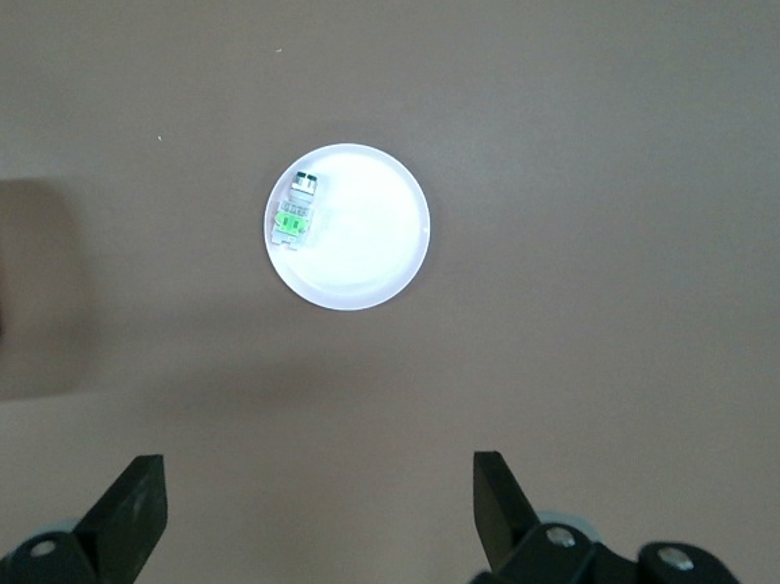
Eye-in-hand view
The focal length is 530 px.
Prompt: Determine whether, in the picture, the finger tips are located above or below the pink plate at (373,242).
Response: below

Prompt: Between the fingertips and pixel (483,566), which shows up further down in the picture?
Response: pixel (483,566)

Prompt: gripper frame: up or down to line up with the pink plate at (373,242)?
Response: up

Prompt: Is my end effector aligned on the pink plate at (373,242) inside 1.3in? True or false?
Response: false

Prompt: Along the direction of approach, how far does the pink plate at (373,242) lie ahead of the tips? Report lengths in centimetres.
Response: 43.5cm

